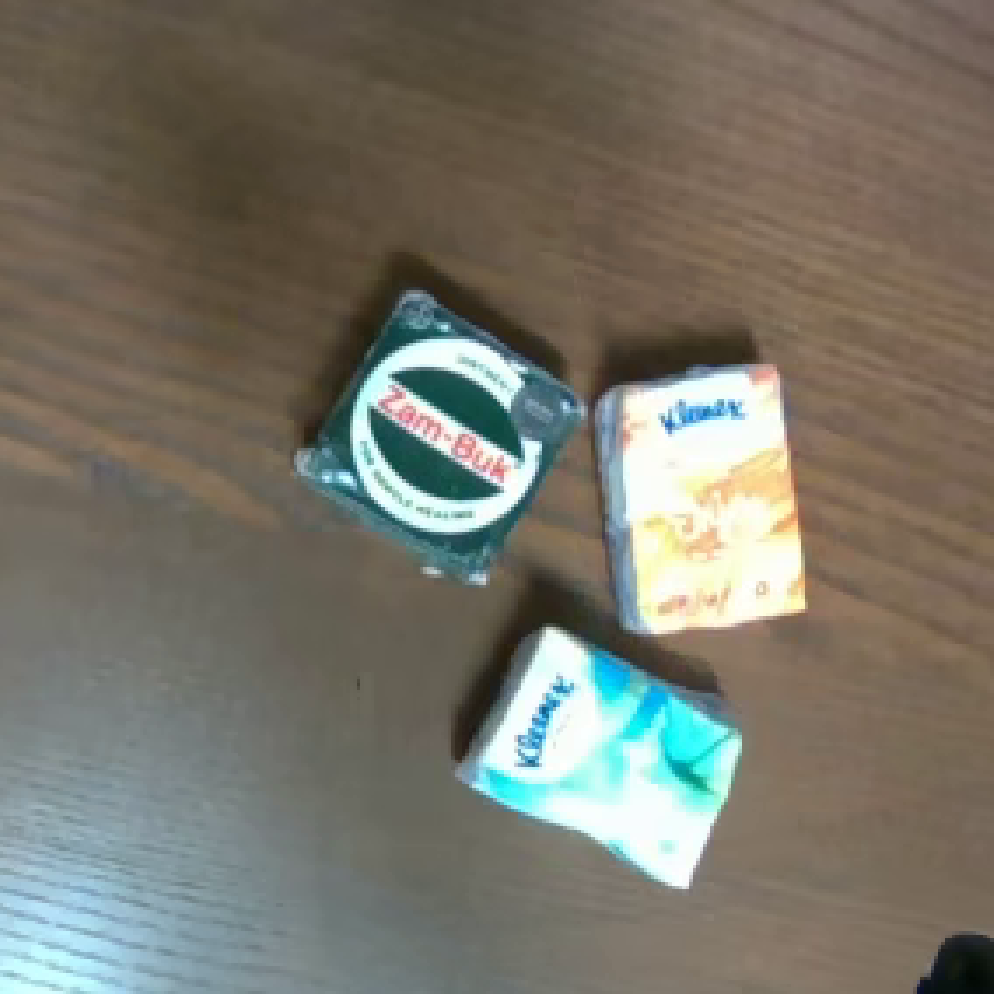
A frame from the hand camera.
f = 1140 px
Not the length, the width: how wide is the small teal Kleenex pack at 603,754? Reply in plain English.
To grasp the small teal Kleenex pack at 603,754, the gripper must open about 0.048 metres.
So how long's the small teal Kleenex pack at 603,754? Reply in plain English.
The actual length of the small teal Kleenex pack at 603,754 is close to 0.072 metres.
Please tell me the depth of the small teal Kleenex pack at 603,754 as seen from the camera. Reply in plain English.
The z-distance from the camera to the small teal Kleenex pack at 603,754 is 0.322 metres.
